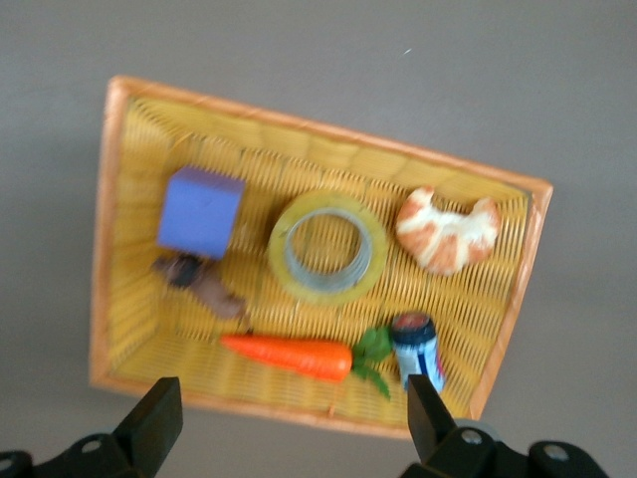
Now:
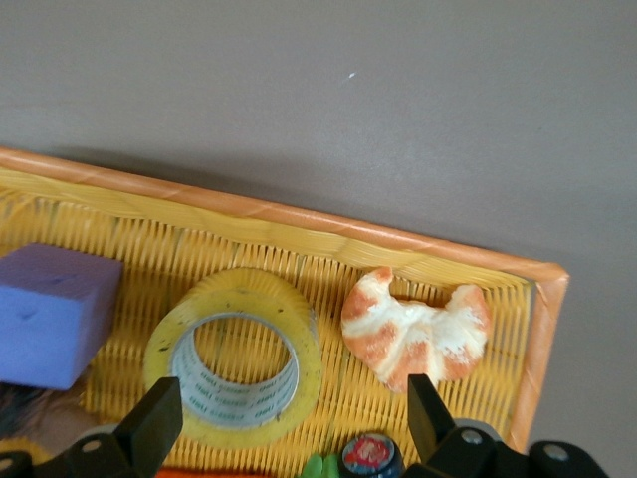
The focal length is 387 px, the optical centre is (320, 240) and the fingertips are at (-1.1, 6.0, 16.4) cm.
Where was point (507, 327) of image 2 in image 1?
[511, 227]
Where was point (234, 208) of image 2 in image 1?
[341, 135]
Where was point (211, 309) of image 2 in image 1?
[316, 207]
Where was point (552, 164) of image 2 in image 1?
[548, 117]
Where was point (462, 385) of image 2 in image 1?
[478, 273]
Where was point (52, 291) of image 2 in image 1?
[221, 188]
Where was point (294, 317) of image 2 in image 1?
[368, 215]
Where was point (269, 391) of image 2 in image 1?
[345, 273]
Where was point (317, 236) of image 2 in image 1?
[386, 159]
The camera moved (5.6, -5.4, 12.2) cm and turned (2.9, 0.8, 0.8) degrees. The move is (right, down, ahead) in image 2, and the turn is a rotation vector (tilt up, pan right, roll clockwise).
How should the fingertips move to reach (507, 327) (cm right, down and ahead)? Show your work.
Same point in image 1: (511, 227)
Lens distortion: small
With the camera's turn undone = (511, 227) rotated by (-2.9, -0.8, -0.8) degrees = (504, 244)
Parallax in y = 244 - 327 = -83 px
Pixels from centre = 244 - 240 = 4 px
Depth = (focal length * move down - pixels from centre * move ahead) / parallax = (387 * (-5.4) - 4 * 12.2) / (-83) = (-2089.8 - 48.8) / (-83) = -2138.6 / (-83) = 25.8 cm
Right of the camera = (x - centre x) * depth / focal length = (507 - 320) * 25.8 / 387 = 12.5 cm
Down from the camera = (y - centre y) * depth / focal length = (327 - 240) * 25.8 / 387 = 5.8 cm
From the fingertips = (right, down, depth) - fingertips = (12.5, 5.8, 25.8) - (-1.1, 6.0, 16.4) = (13.6, -0.2, 9.4) cm
If I closed now, would that point be between the fingertips? no
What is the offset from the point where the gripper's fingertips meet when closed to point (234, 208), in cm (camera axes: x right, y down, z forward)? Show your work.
Same point in image 1: (341, 135)
Lens distortion: small
With the camera's turn undone = (341, 135) rotated by (-2.9, -0.8, -0.8) degrees = (334, 156)
Parallax in x = 334 - 234 = 100 px
Pixels from centre = 334 - 320 = 14 px
Depth = (focal length * move right - pixels from centre * move ahead) / parallax = (387 * 5.6 - 14 * 12.2) / 100 = (2167.2 - 170.8) / 100 = 1996.4 / 100 = 20.0 cm
Right of the camera = (x - centre x) * depth / focal length = (234 - 320) * 20.0 / 387 = -4.4 cm
Down from the camera = (y - centre y) * depth / focal length = (208 - 240) * 20.0 / 387 = -1.7 cm
From the fingertips = (right, down, depth) - fingertips = (-4.4, -1.7, 20.0) - (-1.1, 6.0, 16.4) = (-3.3, -7.7, 3.6) cm
If I closed now, would that point be between the fingertips? no
